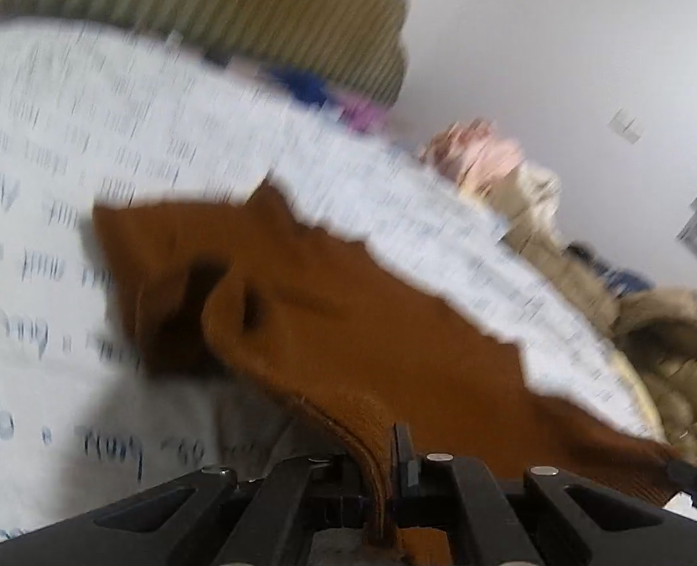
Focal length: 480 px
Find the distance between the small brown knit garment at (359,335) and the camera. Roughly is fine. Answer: About 41 cm from the camera.
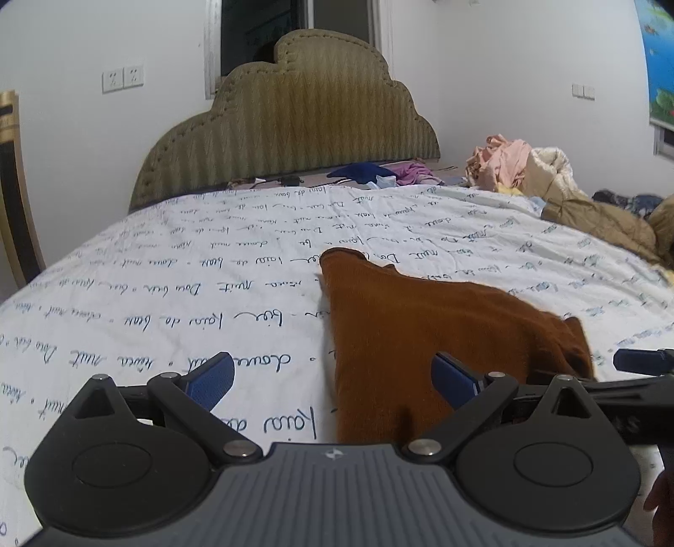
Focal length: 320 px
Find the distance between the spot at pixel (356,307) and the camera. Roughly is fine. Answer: About 27 cm from the camera.
